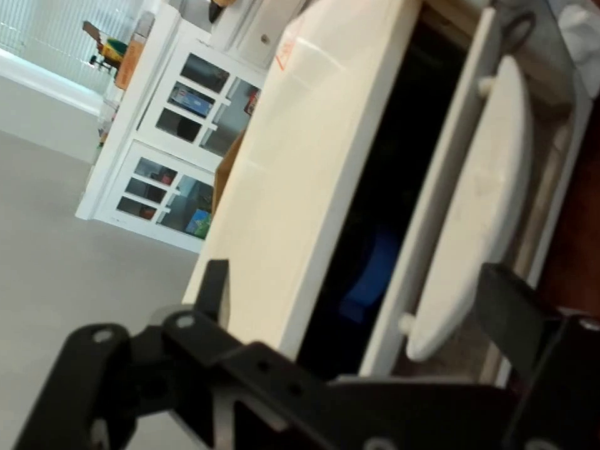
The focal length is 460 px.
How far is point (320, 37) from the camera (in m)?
0.38
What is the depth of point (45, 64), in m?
2.25
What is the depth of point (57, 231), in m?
2.16
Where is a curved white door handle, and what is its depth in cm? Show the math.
Pixel: (475, 206)
Endpoints: (439, 348), (526, 88)
Apparent span = sqrt((526 - 439)**2 + (348 - 88)**2) = 274 px
Real span ~ 12.1 cm
Distance from the camera = focal length * real span / apparent span = 460 * 12.1 / 274 = 20.3 cm
